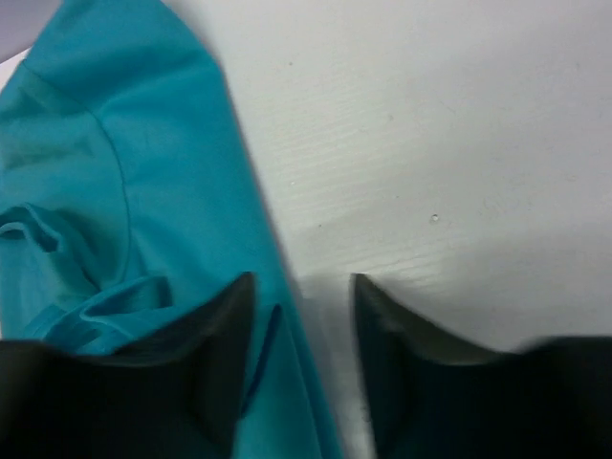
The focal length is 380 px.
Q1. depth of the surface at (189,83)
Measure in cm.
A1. About 21.1 cm.

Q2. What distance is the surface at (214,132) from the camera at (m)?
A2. About 0.202 m.

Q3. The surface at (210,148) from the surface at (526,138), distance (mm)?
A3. About 148 mm.

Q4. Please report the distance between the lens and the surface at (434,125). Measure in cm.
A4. About 16.8 cm.

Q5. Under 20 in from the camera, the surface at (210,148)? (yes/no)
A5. Yes.

